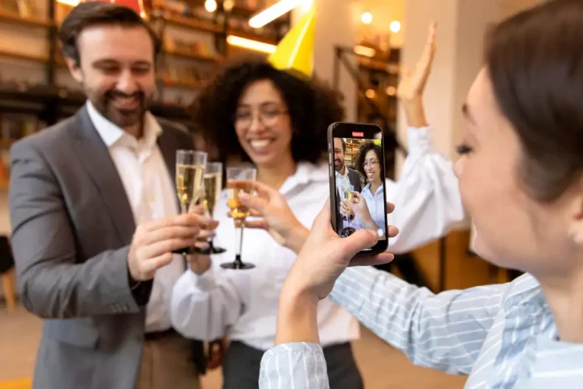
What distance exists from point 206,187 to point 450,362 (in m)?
0.76

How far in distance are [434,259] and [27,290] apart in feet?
12.3

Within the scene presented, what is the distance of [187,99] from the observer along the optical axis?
226 inches

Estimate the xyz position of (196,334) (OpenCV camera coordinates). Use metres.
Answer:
(-0.29, 0.43, 1.40)

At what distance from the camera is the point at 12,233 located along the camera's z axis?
1.28 meters

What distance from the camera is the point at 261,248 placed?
1.44 metres

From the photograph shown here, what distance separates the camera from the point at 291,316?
0.71 m

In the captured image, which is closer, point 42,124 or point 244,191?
point 244,191

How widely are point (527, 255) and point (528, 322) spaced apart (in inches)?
7.7

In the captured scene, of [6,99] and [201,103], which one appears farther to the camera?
[6,99]

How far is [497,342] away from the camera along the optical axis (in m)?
0.74

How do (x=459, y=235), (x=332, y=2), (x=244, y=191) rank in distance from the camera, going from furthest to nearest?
(x=332, y=2)
(x=459, y=235)
(x=244, y=191)

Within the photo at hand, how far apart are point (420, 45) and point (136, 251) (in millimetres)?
4240

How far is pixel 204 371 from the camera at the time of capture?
1537 mm

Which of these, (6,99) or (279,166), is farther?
(6,99)

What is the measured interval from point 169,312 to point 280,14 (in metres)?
4.74

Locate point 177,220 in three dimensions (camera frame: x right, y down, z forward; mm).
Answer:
(-266, 61, 1068)

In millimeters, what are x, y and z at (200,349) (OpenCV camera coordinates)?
(-305, 522, 1544)

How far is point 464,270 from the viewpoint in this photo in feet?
14.4

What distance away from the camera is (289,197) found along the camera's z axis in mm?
1523

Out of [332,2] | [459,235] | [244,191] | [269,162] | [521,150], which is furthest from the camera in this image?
[332,2]

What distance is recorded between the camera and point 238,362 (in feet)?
4.55

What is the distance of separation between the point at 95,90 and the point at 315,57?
4.31m
